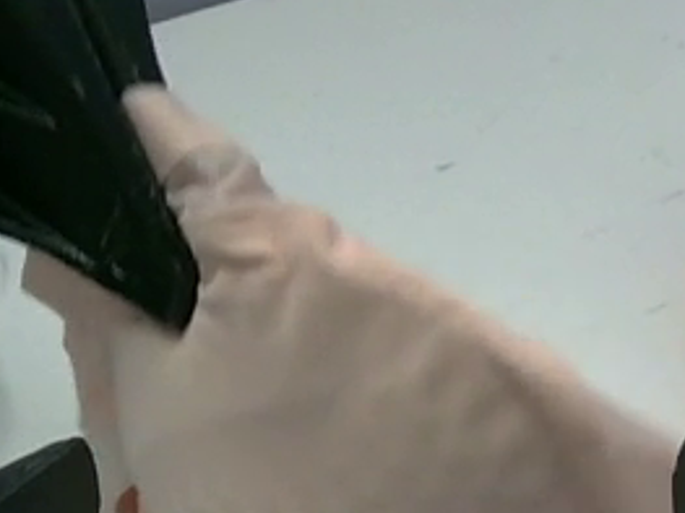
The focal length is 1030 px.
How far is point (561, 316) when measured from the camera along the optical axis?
57.9 centimetres

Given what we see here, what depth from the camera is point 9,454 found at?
0.568 meters

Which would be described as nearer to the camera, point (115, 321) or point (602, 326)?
point (115, 321)

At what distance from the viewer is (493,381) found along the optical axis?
15.6cm

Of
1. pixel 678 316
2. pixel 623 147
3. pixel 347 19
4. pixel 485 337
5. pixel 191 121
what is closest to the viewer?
pixel 485 337

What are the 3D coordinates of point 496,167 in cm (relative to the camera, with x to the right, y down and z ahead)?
(9.8, -5.6, 65.4)

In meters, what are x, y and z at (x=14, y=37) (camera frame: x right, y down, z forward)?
(-0.054, -0.036, 0.177)

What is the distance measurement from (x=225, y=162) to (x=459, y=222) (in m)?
0.460

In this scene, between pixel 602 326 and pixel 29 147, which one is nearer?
pixel 29 147

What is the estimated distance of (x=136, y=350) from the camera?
18.8cm

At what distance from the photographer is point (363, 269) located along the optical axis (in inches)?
6.41

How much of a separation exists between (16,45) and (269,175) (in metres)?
0.495

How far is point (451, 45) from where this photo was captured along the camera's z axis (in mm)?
731

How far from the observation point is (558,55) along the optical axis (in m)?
0.710

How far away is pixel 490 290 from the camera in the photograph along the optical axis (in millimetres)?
595

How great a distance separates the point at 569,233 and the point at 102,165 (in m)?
0.474

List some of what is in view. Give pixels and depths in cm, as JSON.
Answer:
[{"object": "bra", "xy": [425, 472], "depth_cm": 16.4}]

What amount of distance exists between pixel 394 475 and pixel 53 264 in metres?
0.080
